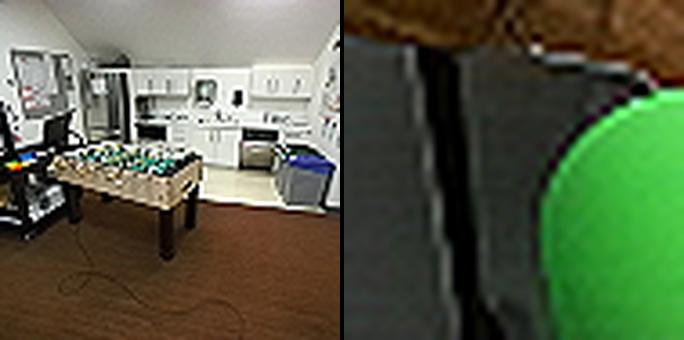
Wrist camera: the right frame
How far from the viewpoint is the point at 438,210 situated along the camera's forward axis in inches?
24.32

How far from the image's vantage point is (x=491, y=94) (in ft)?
2.12

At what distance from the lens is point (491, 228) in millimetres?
633

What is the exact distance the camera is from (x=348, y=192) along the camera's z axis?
57.3cm

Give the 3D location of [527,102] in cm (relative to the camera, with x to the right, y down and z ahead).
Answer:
(1.0, -5.5, 66.1)

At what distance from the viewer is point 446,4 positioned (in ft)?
3.07

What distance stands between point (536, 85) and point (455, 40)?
0.926ft

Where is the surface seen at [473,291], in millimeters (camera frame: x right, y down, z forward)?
(-31, 90, 622)

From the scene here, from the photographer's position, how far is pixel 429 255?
0.60 m

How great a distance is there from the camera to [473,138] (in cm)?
63.4

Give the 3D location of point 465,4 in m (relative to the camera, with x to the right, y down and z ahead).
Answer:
(-0.059, -0.198, 0.954)

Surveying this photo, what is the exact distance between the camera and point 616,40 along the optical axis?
108.2 centimetres

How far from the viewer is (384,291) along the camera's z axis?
1.903ft
